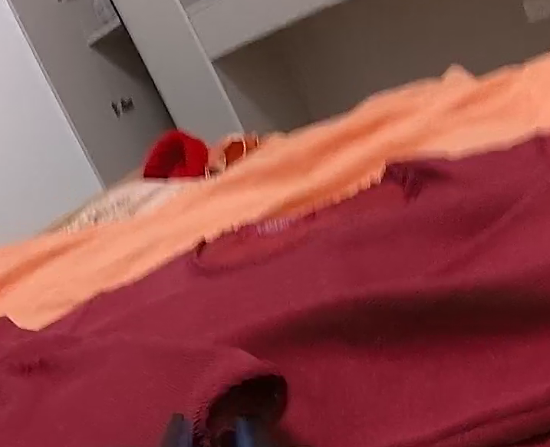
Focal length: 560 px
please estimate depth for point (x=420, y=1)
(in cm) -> Maybe 203.6 centimetres.
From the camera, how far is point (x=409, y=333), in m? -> I'd say 0.196 metres.
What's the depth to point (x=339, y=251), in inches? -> It's about 11.2 inches away.
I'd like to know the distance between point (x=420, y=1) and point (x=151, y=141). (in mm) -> I'd say 1249 millimetres.
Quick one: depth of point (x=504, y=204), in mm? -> Point (x=504, y=204) sits about 264 millimetres away.
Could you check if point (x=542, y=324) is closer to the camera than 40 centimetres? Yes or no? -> Yes
